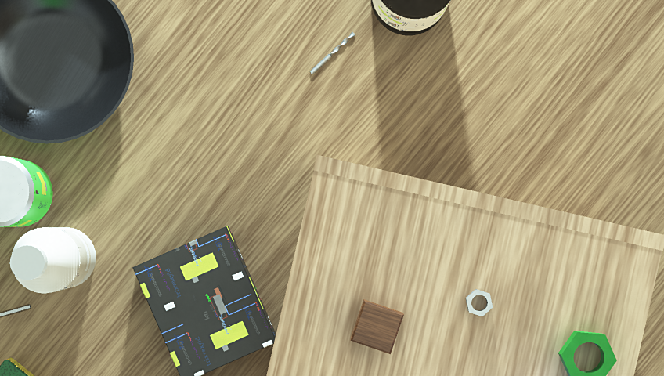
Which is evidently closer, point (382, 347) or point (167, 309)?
point (382, 347)

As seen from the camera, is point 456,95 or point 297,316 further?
point 456,95

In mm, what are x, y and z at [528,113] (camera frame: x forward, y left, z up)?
(1837, -195, 74)

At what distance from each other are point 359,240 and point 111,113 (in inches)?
15.99

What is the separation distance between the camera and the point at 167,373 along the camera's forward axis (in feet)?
6.011

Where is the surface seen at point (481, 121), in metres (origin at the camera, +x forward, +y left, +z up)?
(1.837, -0.148, 0.066)

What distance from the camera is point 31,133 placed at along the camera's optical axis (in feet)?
5.927

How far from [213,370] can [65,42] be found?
1.167 feet

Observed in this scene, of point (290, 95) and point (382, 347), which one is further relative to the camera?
point (290, 95)

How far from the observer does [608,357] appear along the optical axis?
4.808 ft

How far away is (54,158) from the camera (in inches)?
72.29

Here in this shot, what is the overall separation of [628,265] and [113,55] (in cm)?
59.6

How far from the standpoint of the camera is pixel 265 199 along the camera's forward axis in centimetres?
183.5

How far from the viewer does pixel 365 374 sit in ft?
4.875

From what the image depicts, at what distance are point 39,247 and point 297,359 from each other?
283 millimetres

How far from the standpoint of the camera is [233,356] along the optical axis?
1.785m

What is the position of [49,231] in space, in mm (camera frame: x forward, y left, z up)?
(1689, 257, -40)

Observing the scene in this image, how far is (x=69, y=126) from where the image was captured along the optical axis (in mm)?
1815

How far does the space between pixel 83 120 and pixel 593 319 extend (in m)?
0.585

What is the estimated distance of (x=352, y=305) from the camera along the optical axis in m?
1.487
